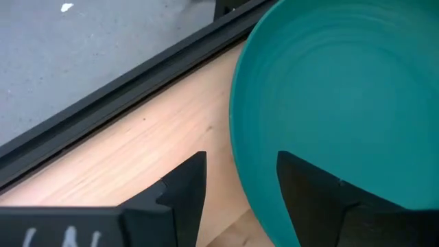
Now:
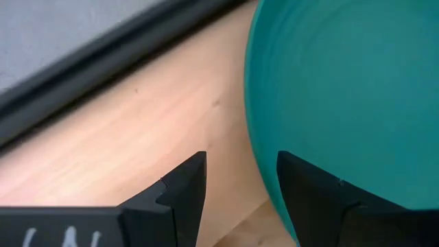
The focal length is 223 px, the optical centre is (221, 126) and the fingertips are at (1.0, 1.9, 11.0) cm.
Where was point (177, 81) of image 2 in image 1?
[177, 111]
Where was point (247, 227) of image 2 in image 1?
[234, 229]
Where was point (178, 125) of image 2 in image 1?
[178, 146]
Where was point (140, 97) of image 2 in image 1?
[147, 124]
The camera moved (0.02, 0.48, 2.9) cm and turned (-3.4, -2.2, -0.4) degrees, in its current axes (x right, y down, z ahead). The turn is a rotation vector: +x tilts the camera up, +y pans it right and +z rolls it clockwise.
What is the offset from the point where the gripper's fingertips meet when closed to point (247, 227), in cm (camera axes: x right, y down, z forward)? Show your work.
Same point in image 1: (234, 229)
Lens distortion: small
Without the rotation = (234, 229) rotated by (3.4, 2.2, 0.4) degrees = (242, 214)
Parallax in y = 214 − 227 = -13 px
Pixels from centre = 214 − 126 = 88 px
Depth = (focal length × move down − pixels from centre × move ahead) ÷ parallax = (223 × 0.48 − 88 × 2.9) ÷ (-13) = (107.04 − 255.2) ÷ (-13) = -148.16 ÷ (-13) = 11.4 cm
Right of the camera = (x − centre x) × depth ÷ focal length = (247 − 221) × 11.4 ÷ 223 = 1.3 cm
Down from the camera = (y − centre y) × depth ÷ focal length = (227 − 126) × 11.4 ÷ 223 = 5.2 cm
Offset = (right, down, depth) − fingertips = (1.3, 5.2, 11.4) − (1.0, 1.9, 11.0) = (0.3, 3.3, 0.4) cm
Would the fingertips close on that exact spot? no
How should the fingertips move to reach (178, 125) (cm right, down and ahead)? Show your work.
Same point in image 1: (178, 146)
Lens distortion: small
Without the rotation = (178, 146) rotated by (3.4, 2.2, 0.4) degrees = (187, 132)
Parallax in x = 187 − 178 = 9 px, too small to triangulate
Depth by eye ≈ 12.2 cm
Right of the camera = (x − centre x) × depth ÷ focal length = (178 − 221) × 12.2 ÷ 223 = -2.4 cm
Down from the camera = (y − centre y) × depth ÷ focal length = (125 − 126) × 12.2 ÷ 223 = -0.1 cm
Offset = (right, down, depth) − fingertips = (-2.4, -0.1, 12.2) − (1.0, 1.9, 11.0) = (-3.4, -2.0, 1.2) cm
Would the fingertips close on that exact spot? no
